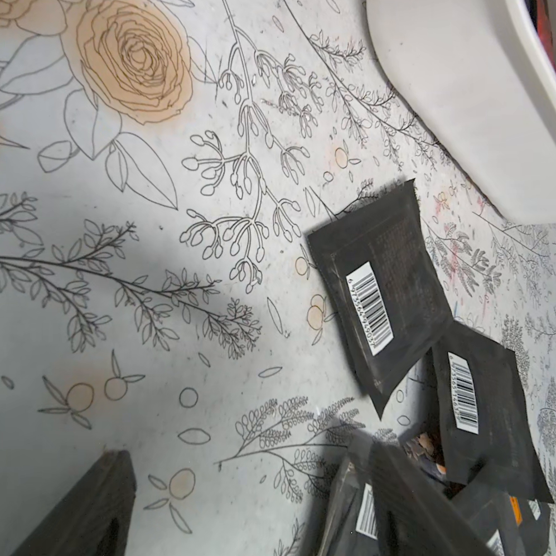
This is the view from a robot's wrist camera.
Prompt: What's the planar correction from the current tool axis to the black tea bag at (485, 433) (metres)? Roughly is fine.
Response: right 0.13 metres, down 0.08 metres

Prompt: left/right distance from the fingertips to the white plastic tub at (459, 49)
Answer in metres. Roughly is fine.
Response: right 0.09 metres

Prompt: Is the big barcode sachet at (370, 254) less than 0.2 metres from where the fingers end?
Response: yes

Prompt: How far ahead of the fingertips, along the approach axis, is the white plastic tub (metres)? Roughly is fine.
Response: 0.12 metres

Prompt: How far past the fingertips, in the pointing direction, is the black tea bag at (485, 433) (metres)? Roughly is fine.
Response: 0.08 metres

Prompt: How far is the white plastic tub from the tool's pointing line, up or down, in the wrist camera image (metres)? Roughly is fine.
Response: up 0.09 metres

